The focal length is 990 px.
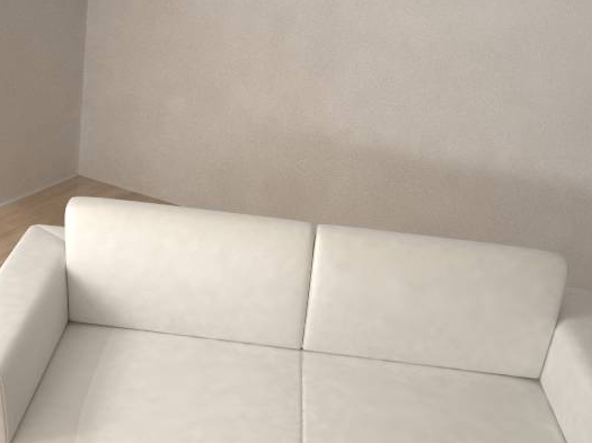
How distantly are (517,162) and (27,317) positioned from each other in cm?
231

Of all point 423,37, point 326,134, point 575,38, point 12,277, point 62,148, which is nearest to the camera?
point 12,277

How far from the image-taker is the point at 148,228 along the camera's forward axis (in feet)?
9.37

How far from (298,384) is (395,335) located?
343 mm

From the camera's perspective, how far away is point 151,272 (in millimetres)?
2859

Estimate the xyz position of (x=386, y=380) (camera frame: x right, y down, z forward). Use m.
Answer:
(0.25, 0.44, 2.83)

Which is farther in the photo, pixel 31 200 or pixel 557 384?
pixel 31 200

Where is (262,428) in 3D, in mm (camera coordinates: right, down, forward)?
(-87, 516, 2531)

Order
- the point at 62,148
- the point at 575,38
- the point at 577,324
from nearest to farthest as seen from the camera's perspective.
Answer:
the point at 577,324 → the point at 575,38 → the point at 62,148

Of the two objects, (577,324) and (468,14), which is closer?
(577,324)

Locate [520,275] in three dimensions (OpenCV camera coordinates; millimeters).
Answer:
(637, 150, 2898)

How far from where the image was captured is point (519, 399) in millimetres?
2839

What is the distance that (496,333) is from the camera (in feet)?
9.54

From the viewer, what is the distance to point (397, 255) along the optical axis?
288 centimetres

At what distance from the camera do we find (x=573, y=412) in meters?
2.67

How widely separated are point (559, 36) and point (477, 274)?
56.4 inches

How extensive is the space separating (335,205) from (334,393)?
1.90 meters

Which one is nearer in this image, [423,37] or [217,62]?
[423,37]

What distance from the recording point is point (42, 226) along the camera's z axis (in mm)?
3064

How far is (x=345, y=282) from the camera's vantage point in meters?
2.88

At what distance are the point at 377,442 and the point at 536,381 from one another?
654mm

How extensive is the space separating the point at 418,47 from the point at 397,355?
1675mm

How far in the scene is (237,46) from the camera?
4518 mm
